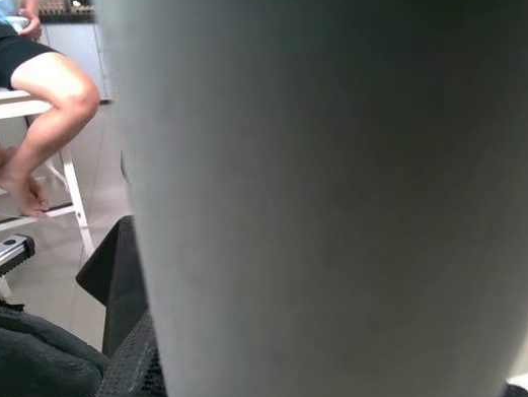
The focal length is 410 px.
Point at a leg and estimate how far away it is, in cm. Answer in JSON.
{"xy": [50, 76], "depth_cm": 102.2}
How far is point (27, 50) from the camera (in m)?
1.049
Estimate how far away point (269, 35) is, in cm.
4.1
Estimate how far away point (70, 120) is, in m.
1.038
